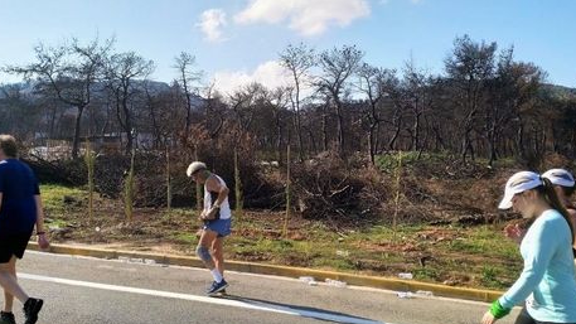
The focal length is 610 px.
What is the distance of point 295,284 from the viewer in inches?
346

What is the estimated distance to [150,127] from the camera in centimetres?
4988

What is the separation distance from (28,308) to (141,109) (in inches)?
2047

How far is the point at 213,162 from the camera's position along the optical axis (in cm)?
2045

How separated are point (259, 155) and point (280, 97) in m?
38.2

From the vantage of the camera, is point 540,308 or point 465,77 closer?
point 540,308

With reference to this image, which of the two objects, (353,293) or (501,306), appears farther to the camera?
(353,293)

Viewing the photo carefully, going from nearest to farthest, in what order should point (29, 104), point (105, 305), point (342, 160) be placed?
point (105, 305) < point (342, 160) < point (29, 104)

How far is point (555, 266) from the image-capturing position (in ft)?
11.2

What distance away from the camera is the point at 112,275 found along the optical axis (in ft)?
29.5

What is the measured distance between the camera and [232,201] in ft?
64.5

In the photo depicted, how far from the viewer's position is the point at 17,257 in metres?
5.93

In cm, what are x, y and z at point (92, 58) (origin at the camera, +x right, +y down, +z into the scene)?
(-1465, -775, 4513)

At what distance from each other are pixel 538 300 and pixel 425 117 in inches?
2185

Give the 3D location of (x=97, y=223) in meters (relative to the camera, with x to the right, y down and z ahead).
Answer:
(-4.72, 1.53, 14.90)

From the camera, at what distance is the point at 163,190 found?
19372mm

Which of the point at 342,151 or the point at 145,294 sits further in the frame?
the point at 342,151

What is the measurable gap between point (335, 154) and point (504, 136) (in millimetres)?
46839

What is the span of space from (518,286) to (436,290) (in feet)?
17.4

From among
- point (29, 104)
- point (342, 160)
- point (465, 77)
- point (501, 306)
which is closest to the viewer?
point (501, 306)

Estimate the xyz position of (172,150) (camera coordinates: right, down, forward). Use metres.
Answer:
(-4.03, -0.39, 20.98)

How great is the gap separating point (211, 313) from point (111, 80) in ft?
141

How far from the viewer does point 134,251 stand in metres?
10.9
